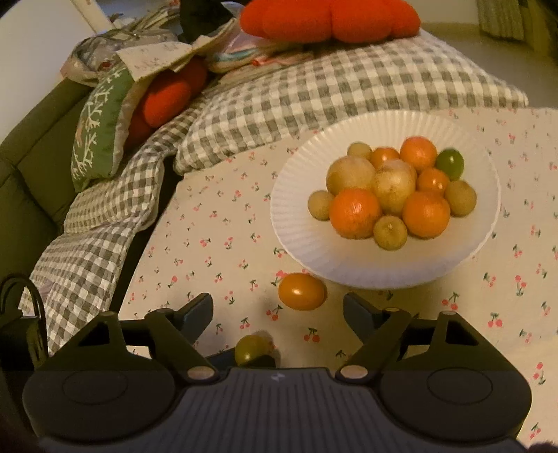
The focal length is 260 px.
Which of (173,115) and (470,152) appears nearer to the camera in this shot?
(470,152)

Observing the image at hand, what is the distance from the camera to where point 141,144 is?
522 mm

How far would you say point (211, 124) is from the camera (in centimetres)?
38.7

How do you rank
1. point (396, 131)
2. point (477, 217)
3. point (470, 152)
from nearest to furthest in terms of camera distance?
1. point (477, 217)
2. point (470, 152)
3. point (396, 131)

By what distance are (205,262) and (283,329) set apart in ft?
0.44

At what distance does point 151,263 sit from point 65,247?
1.043 ft

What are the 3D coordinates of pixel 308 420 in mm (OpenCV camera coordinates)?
(6, 36, 41)

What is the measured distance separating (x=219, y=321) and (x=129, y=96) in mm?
500

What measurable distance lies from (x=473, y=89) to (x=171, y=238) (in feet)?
1.59

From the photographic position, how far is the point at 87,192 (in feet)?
1.95

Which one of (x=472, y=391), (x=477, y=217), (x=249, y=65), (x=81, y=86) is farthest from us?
(x=81, y=86)

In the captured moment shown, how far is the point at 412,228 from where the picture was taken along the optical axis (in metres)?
0.17

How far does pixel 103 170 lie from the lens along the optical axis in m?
0.43

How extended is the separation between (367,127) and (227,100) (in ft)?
0.88

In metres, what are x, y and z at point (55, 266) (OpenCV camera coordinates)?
(-0.502, 0.066, 0.425)

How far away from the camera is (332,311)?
0.660 ft

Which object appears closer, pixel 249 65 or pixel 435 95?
pixel 435 95

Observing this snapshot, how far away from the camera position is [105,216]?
18.48 inches

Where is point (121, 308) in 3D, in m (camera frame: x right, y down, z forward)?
(-0.230, 0.106, 0.323)

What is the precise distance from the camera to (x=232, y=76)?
461mm

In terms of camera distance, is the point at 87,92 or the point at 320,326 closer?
the point at 320,326

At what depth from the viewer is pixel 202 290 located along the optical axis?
0.905 ft

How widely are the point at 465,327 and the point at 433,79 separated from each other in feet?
1.11
